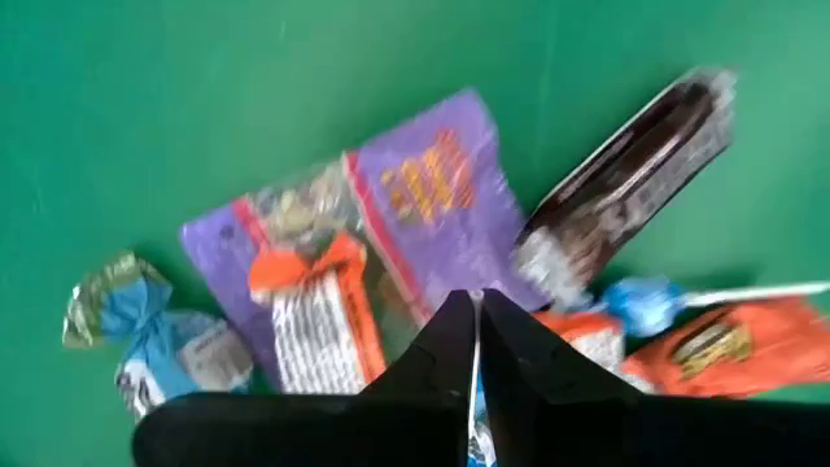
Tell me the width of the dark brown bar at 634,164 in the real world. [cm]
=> 2.7 centimeters.
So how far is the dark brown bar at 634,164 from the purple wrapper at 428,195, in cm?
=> 6.5 centimeters.
